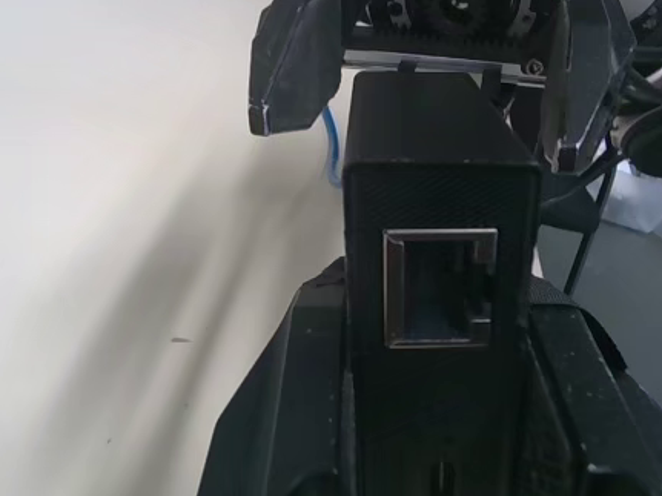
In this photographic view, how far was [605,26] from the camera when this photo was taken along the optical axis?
12.3cm

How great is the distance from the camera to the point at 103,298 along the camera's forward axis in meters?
0.22

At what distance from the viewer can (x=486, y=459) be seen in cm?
7.5

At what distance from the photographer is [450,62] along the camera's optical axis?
6.04 inches

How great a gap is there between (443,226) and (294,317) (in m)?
0.02

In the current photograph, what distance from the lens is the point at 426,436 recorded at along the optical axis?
0.07 m

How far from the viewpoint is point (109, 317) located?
211 mm

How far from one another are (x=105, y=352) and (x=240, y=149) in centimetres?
15.1

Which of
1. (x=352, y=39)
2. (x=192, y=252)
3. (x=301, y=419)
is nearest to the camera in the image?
(x=301, y=419)

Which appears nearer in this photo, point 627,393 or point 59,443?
point 627,393

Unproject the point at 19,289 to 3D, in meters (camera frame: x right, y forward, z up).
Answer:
(-0.103, 0.206, -0.014)

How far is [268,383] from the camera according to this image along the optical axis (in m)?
0.07

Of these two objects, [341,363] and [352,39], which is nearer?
[341,363]

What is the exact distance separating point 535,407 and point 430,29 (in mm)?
109

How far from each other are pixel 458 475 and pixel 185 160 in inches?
9.78

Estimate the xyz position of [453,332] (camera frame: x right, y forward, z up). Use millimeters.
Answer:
(14, 70, -10)

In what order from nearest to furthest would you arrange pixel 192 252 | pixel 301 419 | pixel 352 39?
pixel 301 419 → pixel 352 39 → pixel 192 252

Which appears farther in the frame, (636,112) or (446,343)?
(636,112)

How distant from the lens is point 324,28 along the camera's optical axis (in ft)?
0.44

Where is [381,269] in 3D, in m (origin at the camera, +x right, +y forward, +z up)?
(0.006, 0.069, -0.002)

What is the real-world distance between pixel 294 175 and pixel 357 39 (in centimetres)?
16.8

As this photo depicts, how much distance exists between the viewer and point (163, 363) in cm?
20.5

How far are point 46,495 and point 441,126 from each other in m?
0.14
